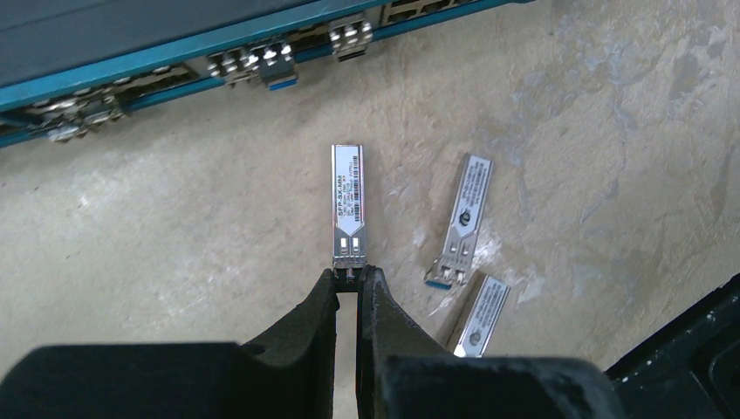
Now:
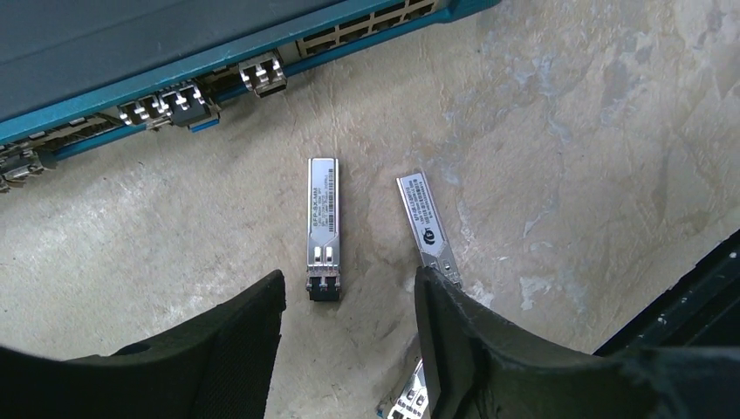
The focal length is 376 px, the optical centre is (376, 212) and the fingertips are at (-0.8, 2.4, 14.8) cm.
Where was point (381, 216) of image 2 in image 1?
[442, 191]
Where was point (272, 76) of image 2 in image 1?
[360, 38]
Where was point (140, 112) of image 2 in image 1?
[227, 64]
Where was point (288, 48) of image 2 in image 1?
[373, 12]
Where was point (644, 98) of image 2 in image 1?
[712, 93]
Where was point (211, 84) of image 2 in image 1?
[293, 43]
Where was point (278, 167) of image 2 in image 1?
[345, 134]
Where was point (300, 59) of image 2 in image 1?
[379, 27]
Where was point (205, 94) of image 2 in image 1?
[290, 52]
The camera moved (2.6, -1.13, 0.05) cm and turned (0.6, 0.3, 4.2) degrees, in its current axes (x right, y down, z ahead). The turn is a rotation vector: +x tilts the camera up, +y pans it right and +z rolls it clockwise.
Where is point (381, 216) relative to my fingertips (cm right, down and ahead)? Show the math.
Same point in image 1: (442, 191)
Lens distortion: small
Without the rotation = (442, 191) rotated by (-0.6, -0.3, -4.2) degrees = (438, 190)
Parallax in x = 438 - 381 = 57 px
Pixels from centre = 438 - 376 = 62 px
Depth = (focal length * move right - pixels from centre * move ahead) / parallax = (376 * 2.6 - 62 * 0.05) / 57 = (977.6 - 3.1) / 57 = 974.5 / 57 = 17.1 cm
Right of the camera = (x - centre x) * depth / focal length = (381 - 376) * 17.1 / 376 = 0.2 cm
Down from the camera = (y - centre y) * depth / focal length = (216 - 212) * 17.1 / 376 = 0.2 cm
Offset = (right, down, depth) - fingertips = (0.2, 0.2, 17.1) - (-0.8, 2.4, 14.8) = (1.0, -2.2, 2.3) cm
Is that point where the fingertips would close? no
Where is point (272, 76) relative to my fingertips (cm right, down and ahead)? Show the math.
Same point in image 1: (360, 38)
Lens distortion: small
Without the rotation = (360, 38) rotated by (-0.6, -0.3, -4.2) degrees = (346, 44)
Parallax in x = 346 - 272 = 74 px
Pixels from centre = 346 - 376 = -30 px
Depth = (focal length * move right - pixels from centre * move ahead) / parallax = (376 * 2.6 - (-30) * 0.05) / 74 = (977.6 - (-1.5)) / 74 = 979.1 / 74 = 13.2 cm
Right of the camera = (x - centre x) * depth / focal length = (272 - 376) * 13.2 / 376 = -3.7 cm
Down from the camera = (y - centre y) * depth / focal length = (76 - 212) * 13.2 / 376 = -4.8 cm
Offset = (right, down, depth) - fingertips = (-3.7, -4.8, 13.2) - (-0.8, 2.4, 14.8) = (-2.9, -7.2, -1.6) cm
Is that point where the fingertips would close? no
